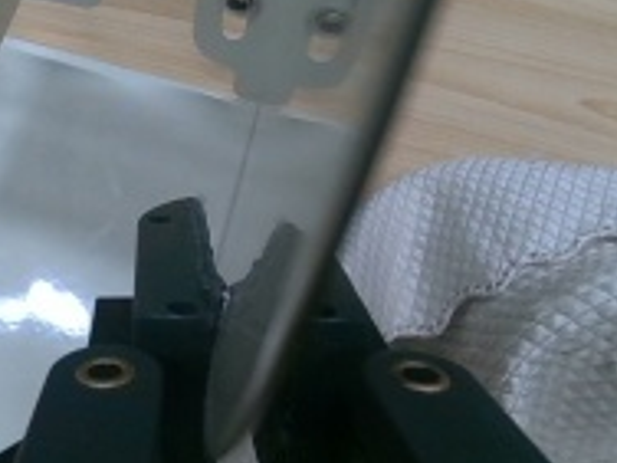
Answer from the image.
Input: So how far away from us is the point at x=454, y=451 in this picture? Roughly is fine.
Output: 6 cm
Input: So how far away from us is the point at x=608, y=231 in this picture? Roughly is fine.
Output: 15 cm
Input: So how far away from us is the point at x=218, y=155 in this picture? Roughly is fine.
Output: 20 cm
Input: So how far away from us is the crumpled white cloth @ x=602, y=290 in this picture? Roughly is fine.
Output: 13 cm
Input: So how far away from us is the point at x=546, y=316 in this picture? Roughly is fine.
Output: 13 cm
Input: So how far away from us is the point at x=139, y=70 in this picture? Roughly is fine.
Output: 21 cm
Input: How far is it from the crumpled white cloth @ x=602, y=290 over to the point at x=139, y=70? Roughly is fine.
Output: 14 cm
